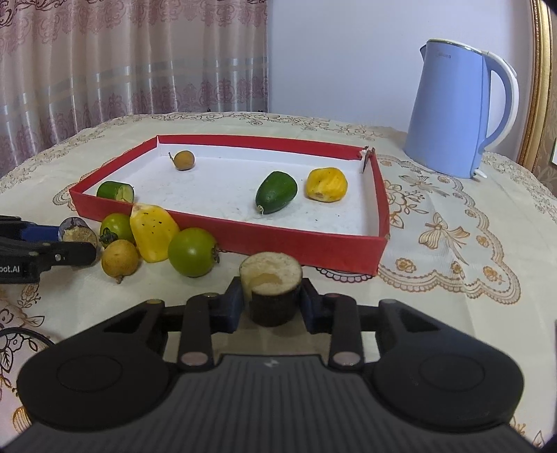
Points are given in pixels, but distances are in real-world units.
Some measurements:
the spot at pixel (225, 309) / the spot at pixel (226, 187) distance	8.2in
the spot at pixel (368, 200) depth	10.0in
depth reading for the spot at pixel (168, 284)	6.7in
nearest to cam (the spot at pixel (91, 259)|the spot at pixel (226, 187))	the spot at pixel (91, 259)
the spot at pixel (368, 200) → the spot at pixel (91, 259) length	10.3in
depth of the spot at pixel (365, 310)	3.5in
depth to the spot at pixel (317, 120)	23.0in
